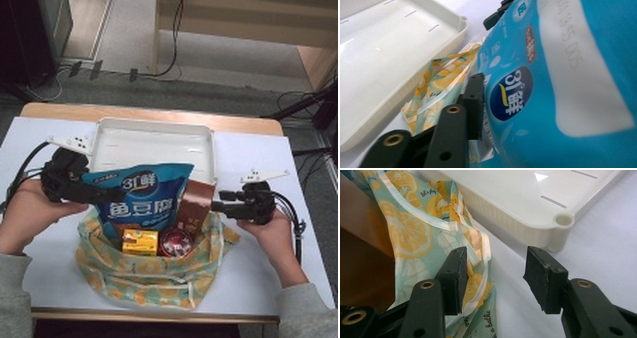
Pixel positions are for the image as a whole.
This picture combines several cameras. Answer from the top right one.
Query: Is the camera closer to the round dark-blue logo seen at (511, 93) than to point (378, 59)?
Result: yes
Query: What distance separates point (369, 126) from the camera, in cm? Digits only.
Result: 20.1
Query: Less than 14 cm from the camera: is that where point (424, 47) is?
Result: no
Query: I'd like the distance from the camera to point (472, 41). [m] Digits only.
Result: 0.364
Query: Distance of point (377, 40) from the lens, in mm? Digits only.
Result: 286
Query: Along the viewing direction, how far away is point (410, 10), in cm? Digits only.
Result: 35.0
